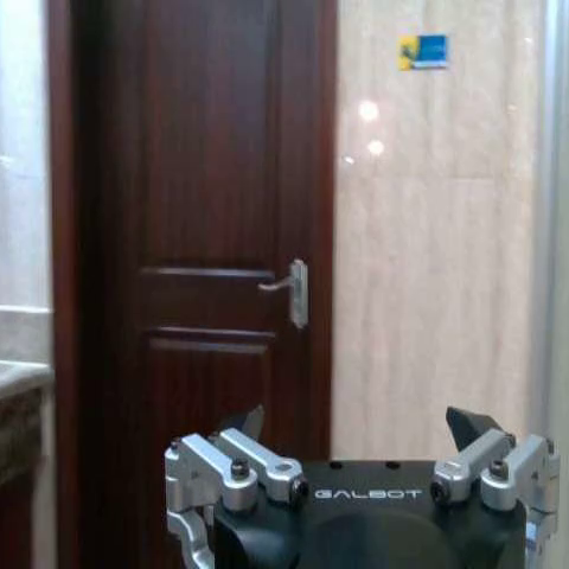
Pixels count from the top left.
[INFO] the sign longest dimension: 0.12 m
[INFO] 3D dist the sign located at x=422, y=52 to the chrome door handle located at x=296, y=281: 0.57 m
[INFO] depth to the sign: 0.99 m
